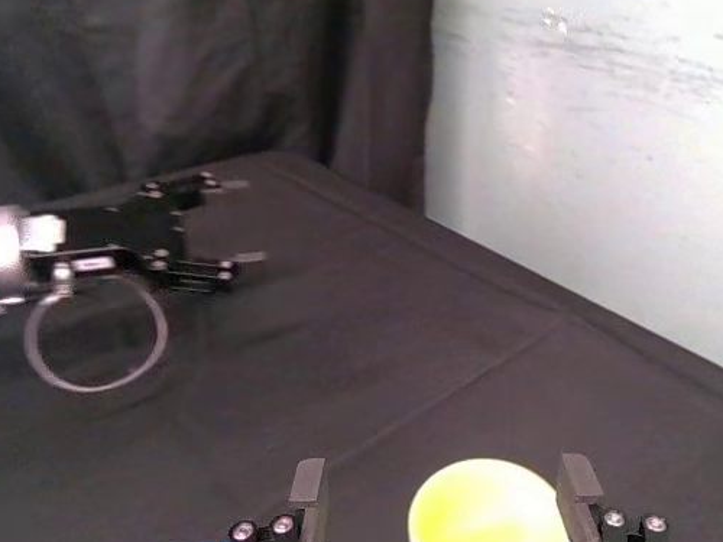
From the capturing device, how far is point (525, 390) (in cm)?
41.4

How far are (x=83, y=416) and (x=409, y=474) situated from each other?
0.243 meters

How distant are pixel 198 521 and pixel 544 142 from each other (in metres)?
0.694

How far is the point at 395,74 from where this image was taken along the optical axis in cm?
86.0

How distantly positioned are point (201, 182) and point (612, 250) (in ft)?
1.906

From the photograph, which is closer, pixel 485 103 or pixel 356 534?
pixel 356 534

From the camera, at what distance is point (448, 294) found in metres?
0.532

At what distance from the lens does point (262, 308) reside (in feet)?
1.745

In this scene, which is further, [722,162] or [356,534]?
[722,162]

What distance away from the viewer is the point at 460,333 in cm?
47.9

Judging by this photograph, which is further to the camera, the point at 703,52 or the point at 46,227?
the point at 703,52

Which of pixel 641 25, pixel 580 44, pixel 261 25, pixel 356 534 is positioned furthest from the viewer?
pixel 261 25

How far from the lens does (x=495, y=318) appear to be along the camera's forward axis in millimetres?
495

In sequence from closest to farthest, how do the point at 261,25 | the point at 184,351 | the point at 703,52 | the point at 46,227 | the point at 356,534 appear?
1. the point at 356,534
2. the point at 46,227
3. the point at 184,351
4. the point at 703,52
5. the point at 261,25

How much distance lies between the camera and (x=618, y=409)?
1.275 ft

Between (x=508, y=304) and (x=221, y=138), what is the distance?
529mm

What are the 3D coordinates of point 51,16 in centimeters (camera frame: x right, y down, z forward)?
(-36.6, -30.2, 71.5)

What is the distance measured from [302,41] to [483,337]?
1.813ft

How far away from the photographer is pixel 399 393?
421 mm

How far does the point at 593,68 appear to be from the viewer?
721mm

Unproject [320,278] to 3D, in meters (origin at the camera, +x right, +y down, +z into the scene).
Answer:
(-0.040, 0.008, 0.572)

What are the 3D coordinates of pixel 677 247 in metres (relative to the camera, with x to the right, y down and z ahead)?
(0.402, -0.030, 0.694)

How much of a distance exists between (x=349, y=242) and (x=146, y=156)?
1.202ft
